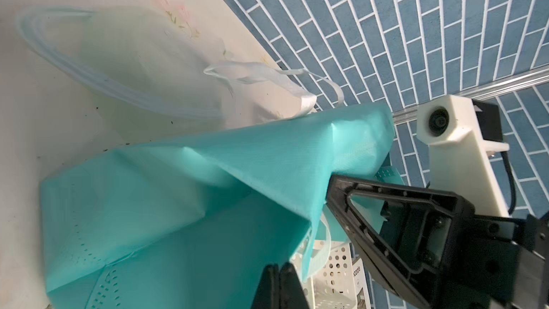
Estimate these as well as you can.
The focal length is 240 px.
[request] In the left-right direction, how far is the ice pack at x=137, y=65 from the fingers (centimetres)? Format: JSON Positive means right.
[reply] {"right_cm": -17.0}
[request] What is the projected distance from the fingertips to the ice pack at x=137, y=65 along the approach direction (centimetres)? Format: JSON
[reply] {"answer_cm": 22.7}
